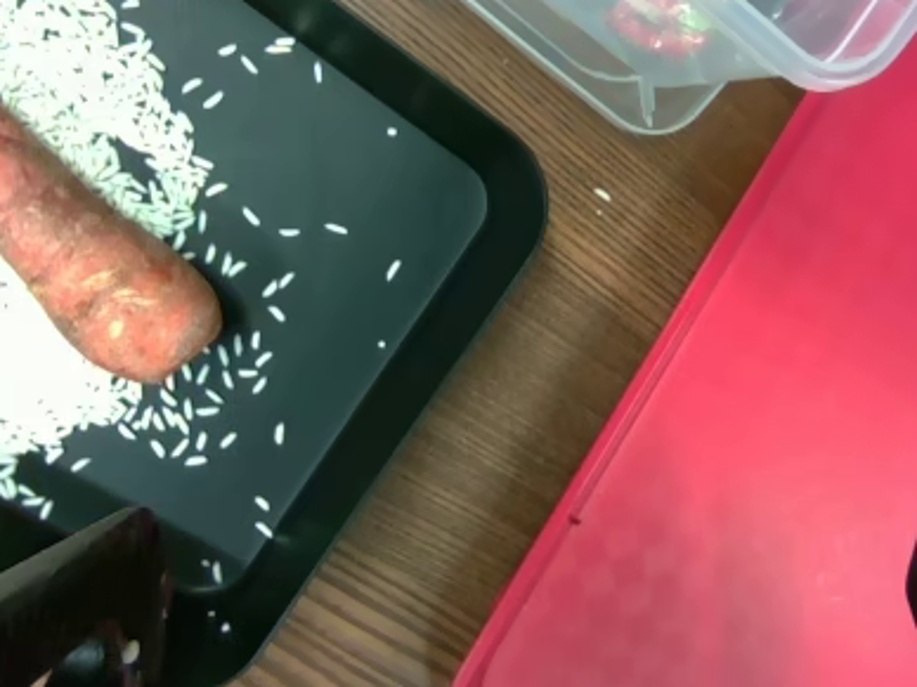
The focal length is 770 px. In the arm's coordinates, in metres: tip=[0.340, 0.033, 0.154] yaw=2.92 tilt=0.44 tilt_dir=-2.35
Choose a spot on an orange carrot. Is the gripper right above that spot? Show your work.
Orange carrot: pixel (24, 206)
Going straight down, the gripper lands at: (425, 348)
Error right in the picture ≈ -0.104 m
Error up in the picture ≈ 0.042 m
Picture right, in the arm's axes = (cos(yaw), sin(yaw)) = (cos(2.92), sin(2.92)) = (-0.976, 0.220)
Picture up, in the arm's axes = (-sin(yaw), cos(yaw)) = (-0.220, -0.976)
Move = error right × picture right + error up × picture up = -0.104 × (-0.976, 0.220) + 0.042 × (-0.220, -0.976) = (0.092, -0.064) m
New position = tip + move = (0.340, 0.033) + (0.092, -0.064) = (0.432, -0.031) m
Length of the move = √(0.092² + (-0.064)²) = 0.112 m
Lined up (within 0.02 m)? 0.112 ≥ 0.02, so no
